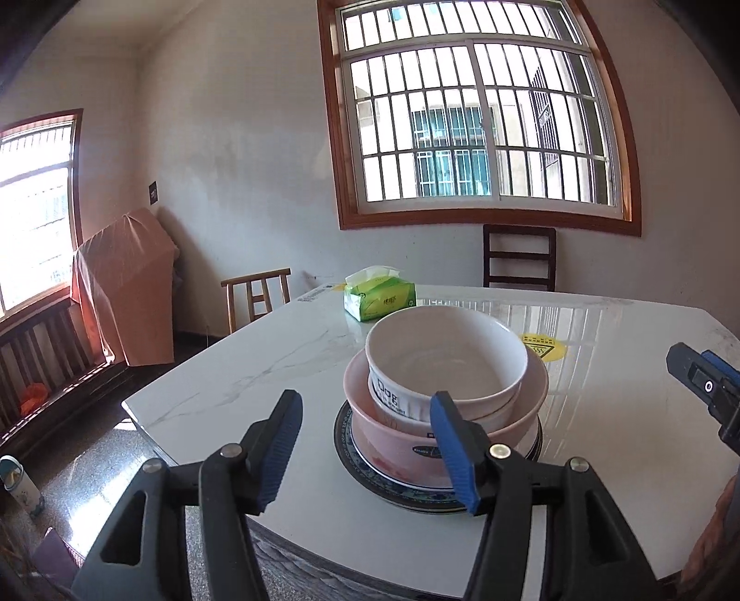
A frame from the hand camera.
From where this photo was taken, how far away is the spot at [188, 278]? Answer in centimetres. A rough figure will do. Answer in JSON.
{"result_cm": 199}
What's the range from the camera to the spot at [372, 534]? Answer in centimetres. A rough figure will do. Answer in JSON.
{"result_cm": 17}
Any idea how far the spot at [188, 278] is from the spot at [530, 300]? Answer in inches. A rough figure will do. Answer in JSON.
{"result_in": 92}
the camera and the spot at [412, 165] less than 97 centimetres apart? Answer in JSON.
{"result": false}
